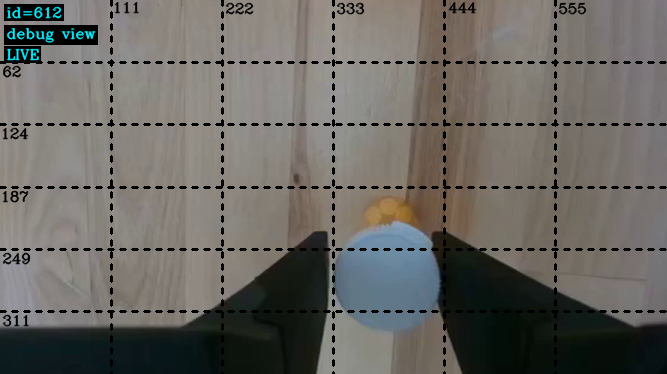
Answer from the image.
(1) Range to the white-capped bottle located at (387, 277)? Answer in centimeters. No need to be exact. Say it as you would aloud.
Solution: Nine centimetres.
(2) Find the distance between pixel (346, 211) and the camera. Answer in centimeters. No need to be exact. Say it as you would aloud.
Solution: Sixteen centimetres.
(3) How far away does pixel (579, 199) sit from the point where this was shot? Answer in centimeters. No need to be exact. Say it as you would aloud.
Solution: Fourteen centimetres.
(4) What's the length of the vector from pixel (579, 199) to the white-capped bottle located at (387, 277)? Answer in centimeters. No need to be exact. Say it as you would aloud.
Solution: Ten centimetres.
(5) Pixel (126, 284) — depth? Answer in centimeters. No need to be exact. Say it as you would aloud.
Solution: Eighteen centimetres.
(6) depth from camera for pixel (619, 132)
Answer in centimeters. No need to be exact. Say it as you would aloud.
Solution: Fourteen centimetres.
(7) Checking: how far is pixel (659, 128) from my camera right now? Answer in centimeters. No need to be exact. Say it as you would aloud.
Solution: Fourteen centimetres.
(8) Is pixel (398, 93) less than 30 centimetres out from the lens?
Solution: Yes.
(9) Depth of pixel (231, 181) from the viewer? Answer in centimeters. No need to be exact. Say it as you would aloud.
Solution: Sixteen centimetres.
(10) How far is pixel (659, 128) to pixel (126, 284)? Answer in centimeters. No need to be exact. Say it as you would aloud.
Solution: Twenty-three centimetres.
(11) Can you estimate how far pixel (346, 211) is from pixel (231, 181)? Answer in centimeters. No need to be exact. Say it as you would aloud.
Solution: Five centimetres.
